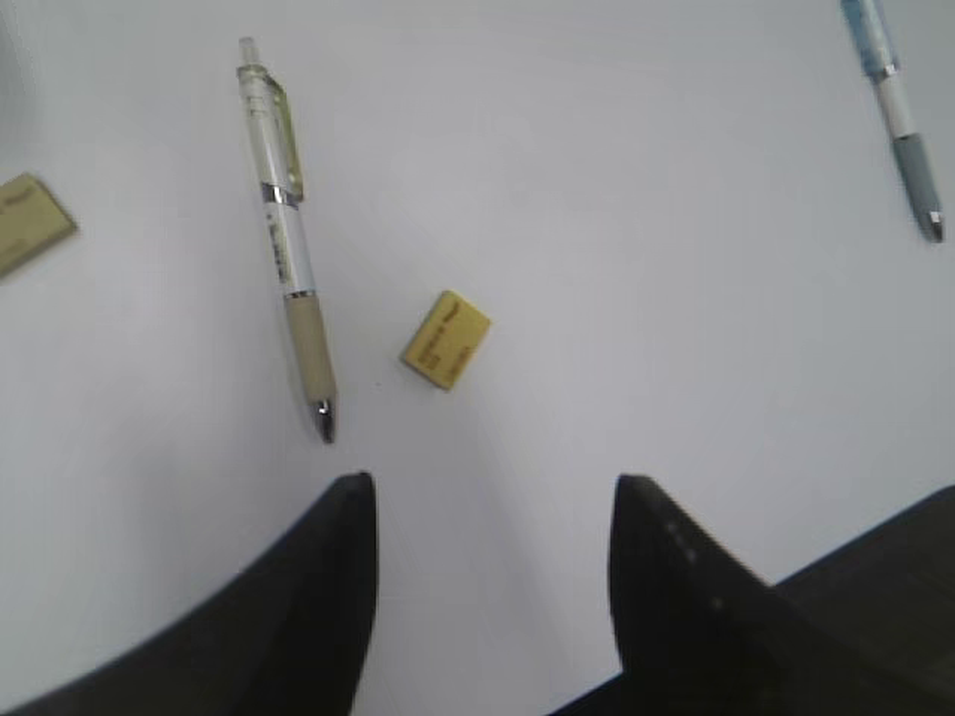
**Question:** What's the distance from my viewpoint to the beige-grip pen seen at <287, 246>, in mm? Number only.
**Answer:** 257

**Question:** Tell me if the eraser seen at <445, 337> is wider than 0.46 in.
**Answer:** yes

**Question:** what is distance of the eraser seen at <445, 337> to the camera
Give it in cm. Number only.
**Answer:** 27

